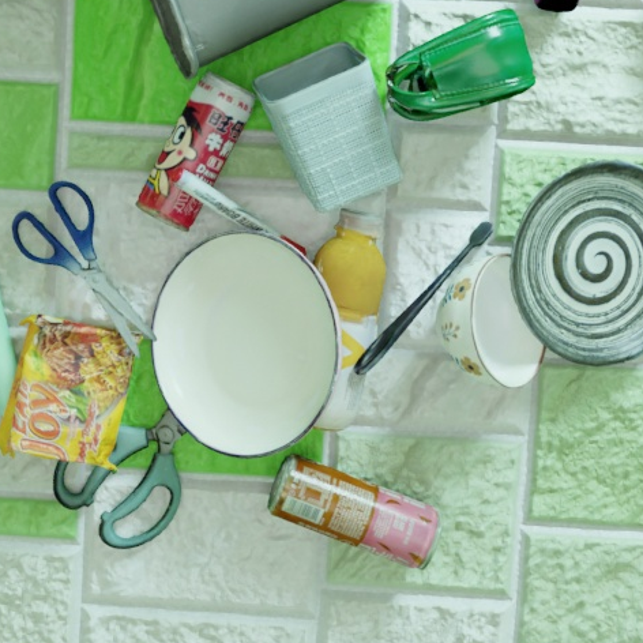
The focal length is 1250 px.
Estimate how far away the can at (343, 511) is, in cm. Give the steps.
Edges: (274, 479), (435, 540)
Actual span ≈ 15.2 cm
Span in pixels = √((435 - 274)² + (540 - 479)²) = 172 px
Depth = focal length × actual span / span in pixels = 1250 × 15.2 / 172 = 110.5 cm
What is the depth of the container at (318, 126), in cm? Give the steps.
Edges: (302, 56), (362, 199)
Actual span ≈ 13.0 cm
Span in pixels = √((362 - 302)² + (199 - 56)²) = 155 px
Depth = focal length × actual span / span in pixels = 1250 × 13.0 / 155 = 104.8 cm
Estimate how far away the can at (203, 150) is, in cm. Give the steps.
Edges: (230, 81), (161, 220)
Actual span ≈ 13.4 cm
Span in pixels = √((230 - 161)² + (220 - 81)²) = 155 px
Depth = focal length × actual span / span in pixels = 1250 × 13.4 / 155 = 108.1 cm
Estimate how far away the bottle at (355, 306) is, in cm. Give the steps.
Edges: (348, 205), (352, 421)
Actual span ≈ 18.7 cm
Span in pixels = √((352 - 348)² + (421 - 205)²) = 216 px
Depth = focal length × actual span / span in pixels = 1250 × 18.7 / 216 = 108.2 cm
